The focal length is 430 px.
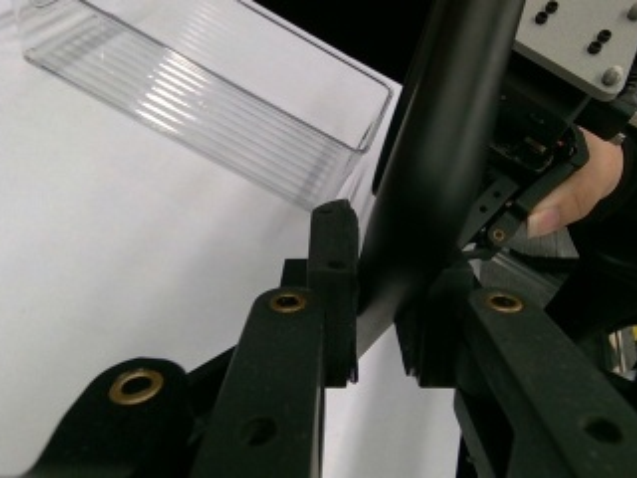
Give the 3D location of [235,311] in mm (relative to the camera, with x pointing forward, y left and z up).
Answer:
(275, 51, -46)

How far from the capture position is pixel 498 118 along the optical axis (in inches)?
7.86

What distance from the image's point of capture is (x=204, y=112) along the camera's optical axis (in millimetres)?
360

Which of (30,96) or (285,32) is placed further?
(285,32)

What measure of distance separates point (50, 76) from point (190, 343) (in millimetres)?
229

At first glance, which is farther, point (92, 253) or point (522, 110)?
point (92, 253)

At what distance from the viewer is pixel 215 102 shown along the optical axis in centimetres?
37.0

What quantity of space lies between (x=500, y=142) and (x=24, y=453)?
0.861ft

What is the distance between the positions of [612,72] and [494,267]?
1.270 m

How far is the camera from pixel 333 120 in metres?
0.414

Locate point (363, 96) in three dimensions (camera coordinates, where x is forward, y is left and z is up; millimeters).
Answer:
(456, -48, 151)

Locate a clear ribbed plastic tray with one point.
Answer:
(212, 90)

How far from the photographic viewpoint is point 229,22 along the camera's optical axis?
0.443m

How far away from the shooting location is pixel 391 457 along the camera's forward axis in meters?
0.255

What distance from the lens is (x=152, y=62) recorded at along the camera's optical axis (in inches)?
14.62

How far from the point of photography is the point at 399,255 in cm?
7.7

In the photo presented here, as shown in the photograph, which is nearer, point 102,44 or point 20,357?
point 20,357

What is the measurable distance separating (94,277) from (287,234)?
0.420ft
